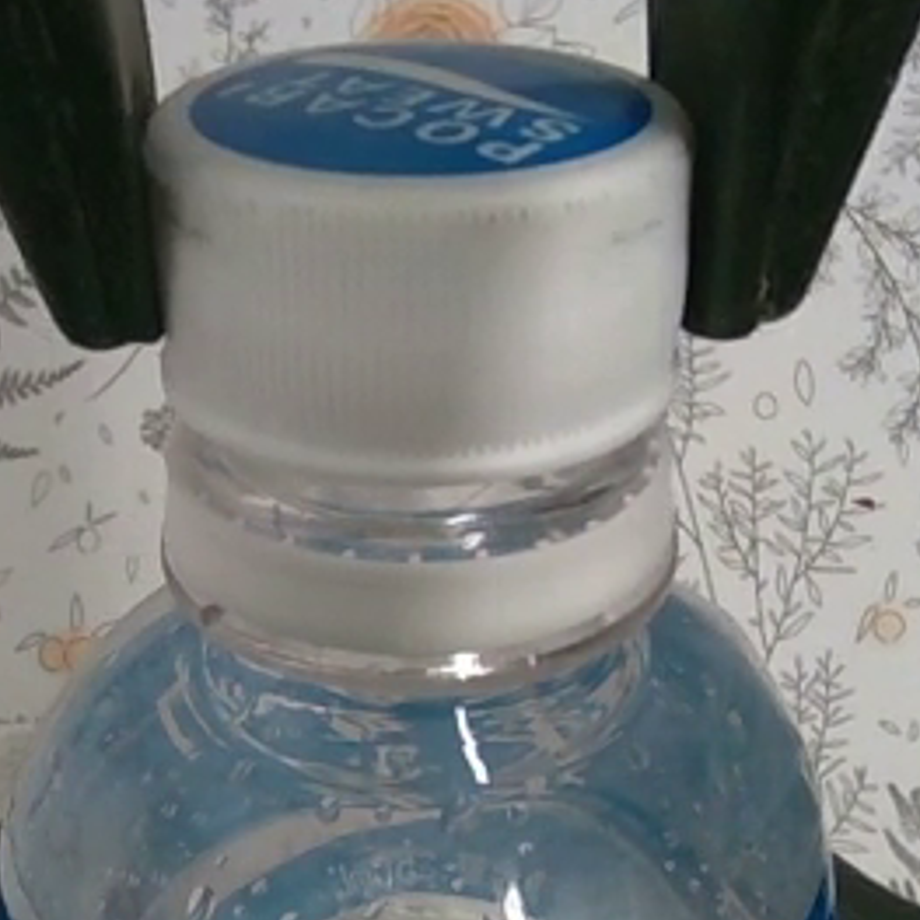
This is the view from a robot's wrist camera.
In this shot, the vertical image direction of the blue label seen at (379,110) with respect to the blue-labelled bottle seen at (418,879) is up.
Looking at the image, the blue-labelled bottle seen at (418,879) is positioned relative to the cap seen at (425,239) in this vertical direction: down.
